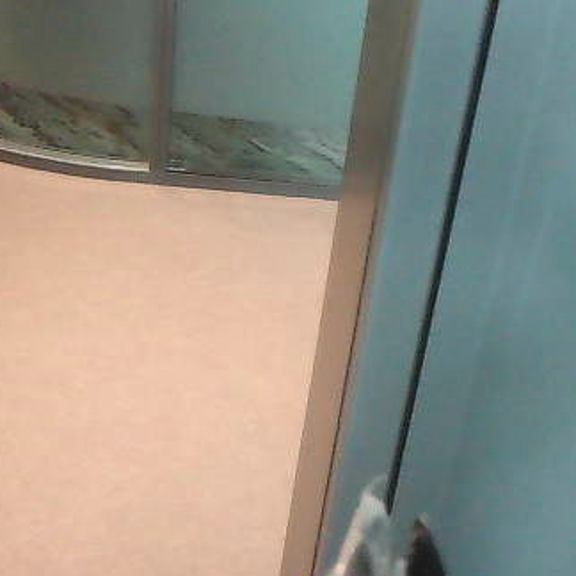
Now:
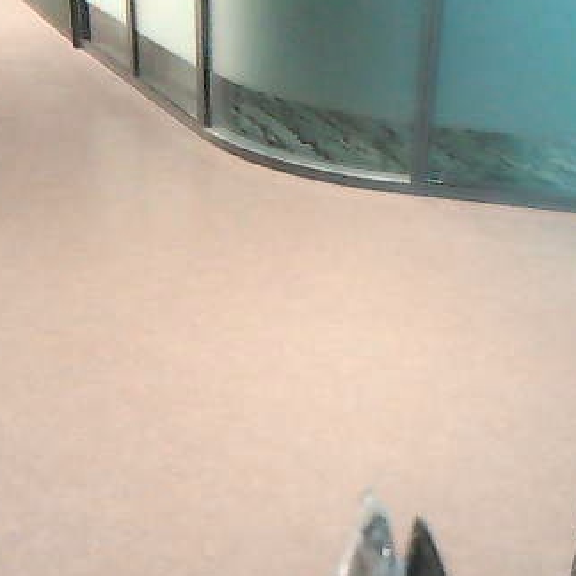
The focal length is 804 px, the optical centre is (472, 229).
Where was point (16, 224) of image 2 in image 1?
out of view
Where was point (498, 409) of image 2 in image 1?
[246, 409]
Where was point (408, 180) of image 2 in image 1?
[146, 168]
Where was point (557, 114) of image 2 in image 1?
[305, 100]
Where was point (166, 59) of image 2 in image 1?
out of view
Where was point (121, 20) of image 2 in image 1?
out of view
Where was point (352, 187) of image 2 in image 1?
[83, 177]
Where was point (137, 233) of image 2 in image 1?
out of view
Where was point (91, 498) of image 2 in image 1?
out of view
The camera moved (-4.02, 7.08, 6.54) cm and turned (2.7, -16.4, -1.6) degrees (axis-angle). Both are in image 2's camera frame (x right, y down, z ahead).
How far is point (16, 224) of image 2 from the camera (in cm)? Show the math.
Match in image 1: out of view, so can't triangulate
Depth by eye ≈ 191.7 cm
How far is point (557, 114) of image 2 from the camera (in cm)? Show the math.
Match in image 1: (305, 100)
Lens distortion: small
Without the rotation = (305, 100) rotated by (-2.7, 16.4, 1.6) degrees = (541, 139)
Shift in y = 139 - 114 = 25 px
Pixels from centre = 139 - 229 = -90 px
Depth = (focal length × move down - pixels from centre × move ahead) / shift = (804 × 7.08 - (-90) × 6.54) / 25 = (5692.32 - (-588.6)) / 25 = 6280.92 / 25 = 251.2 cm
